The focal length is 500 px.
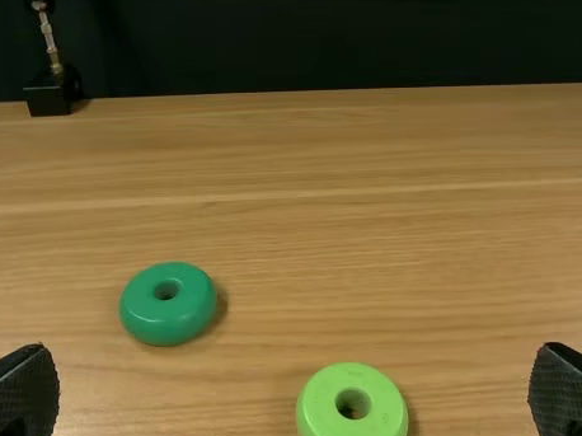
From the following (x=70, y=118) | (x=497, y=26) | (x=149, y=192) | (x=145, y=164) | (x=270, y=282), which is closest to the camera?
(x=270, y=282)

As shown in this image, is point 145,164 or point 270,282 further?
point 145,164

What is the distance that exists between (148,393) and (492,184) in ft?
1.065

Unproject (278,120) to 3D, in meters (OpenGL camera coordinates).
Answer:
(-0.013, 0.108, -0.540)

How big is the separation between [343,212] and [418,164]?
0.359ft

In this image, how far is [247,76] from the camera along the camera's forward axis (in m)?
0.686

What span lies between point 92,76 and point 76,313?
0.477 metres

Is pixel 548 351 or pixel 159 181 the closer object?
pixel 548 351

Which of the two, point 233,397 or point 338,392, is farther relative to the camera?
point 233,397

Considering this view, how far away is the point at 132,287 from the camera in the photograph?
0.996ft

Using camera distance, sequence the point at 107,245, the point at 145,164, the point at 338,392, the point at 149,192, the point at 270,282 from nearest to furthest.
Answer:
the point at 338,392 → the point at 270,282 → the point at 107,245 → the point at 149,192 → the point at 145,164

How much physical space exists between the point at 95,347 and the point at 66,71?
409 millimetres

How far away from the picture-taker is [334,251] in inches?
14.22

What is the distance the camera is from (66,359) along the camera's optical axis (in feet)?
0.941

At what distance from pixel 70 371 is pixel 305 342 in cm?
13.4

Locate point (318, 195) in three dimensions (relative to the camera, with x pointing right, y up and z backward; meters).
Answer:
(0.023, 0.020, -0.420)

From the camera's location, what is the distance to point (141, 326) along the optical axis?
0.285 meters

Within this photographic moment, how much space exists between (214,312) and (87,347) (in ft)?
0.252

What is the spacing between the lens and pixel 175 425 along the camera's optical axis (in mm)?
253

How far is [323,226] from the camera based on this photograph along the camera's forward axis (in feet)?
1.261

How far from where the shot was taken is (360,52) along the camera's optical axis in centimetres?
66.6

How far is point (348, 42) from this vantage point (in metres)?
0.659

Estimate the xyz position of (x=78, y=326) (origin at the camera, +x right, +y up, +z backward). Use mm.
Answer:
(-131, -67, -306)
